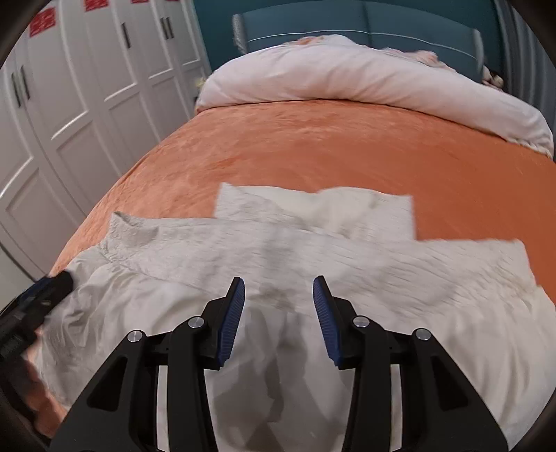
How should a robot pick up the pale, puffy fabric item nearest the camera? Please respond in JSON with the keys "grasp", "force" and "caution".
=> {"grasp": "pinch a raised fold or edge of the fabric between the fingers", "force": "gentle but secure", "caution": "lift slowly and avoid snagging or tearing the fabric"}
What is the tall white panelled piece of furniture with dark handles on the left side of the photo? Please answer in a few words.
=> A white wardrobe or cupboard.
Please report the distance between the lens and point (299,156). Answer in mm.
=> 392mm.
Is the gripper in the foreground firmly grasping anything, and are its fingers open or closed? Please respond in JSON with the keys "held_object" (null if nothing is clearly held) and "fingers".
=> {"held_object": null, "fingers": "open"}
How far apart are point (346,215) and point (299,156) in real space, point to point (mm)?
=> 213mm.
